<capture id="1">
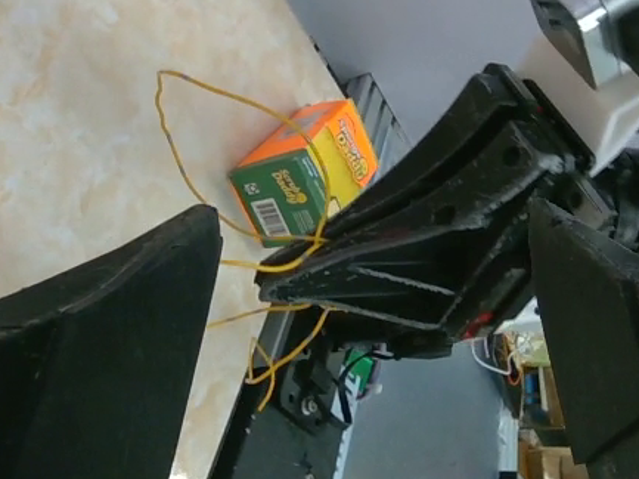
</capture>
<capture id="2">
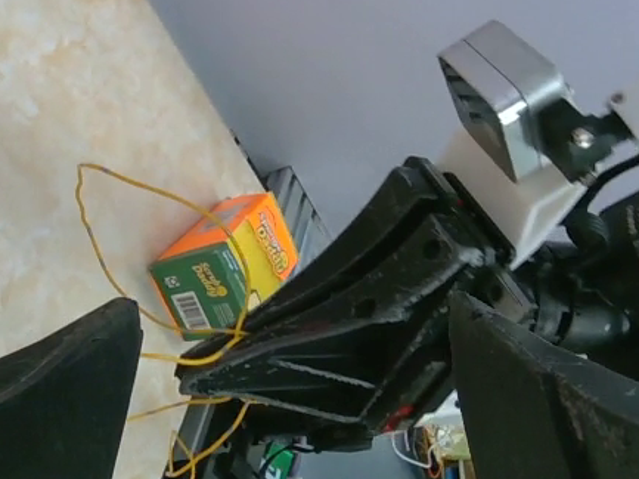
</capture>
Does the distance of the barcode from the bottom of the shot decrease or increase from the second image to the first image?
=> increase
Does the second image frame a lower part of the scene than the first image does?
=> no
